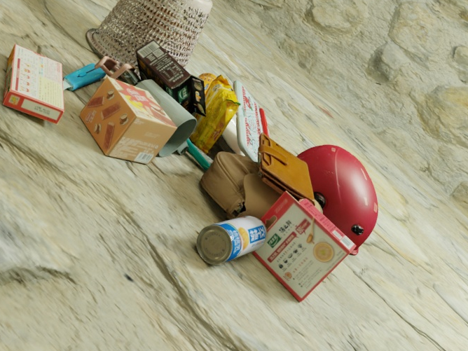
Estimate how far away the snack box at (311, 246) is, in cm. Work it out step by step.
Endpoints: (266, 212), (329, 274)
Actual span: about 13.2 cm
Apparent span = sqrt((329 - 266)^2 + (274 - 212)^2) = 88 px
Focal length: about 640 px
Distance from the camera = focal length * actual span / apparent span = 640 * 13.2 / 88 = 96.0 cm
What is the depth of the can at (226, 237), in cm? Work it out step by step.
Endpoints: (197, 251), (265, 228)
Actual span: about 10.2 cm
Apparent span = sqrt((265 - 197)^2 + (251 - 228)^2) = 72 px
Distance from the camera = focal length * actual span / apparent span = 640 * 10.2 / 72 = 90.7 cm
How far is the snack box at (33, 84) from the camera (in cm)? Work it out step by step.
Endpoints: (6, 74), (63, 96)
Actual span: about 8.7 cm
Apparent span = sqrt((63 - 6)^2 + (96 - 74)^2) = 61 px
Distance from the camera = focal length * actual span / apparent span = 640 * 8.7 / 61 = 91.3 cm
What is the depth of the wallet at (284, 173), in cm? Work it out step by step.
Endpoints: (260, 134), (316, 203)
Actual span: about 14.2 cm
Apparent span = sqrt((316 - 260)^2 + (203 - 134)^2) = 89 px
Distance from the camera = focal length * actual span / apparent span = 640 * 14.2 / 89 = 102.1 cm
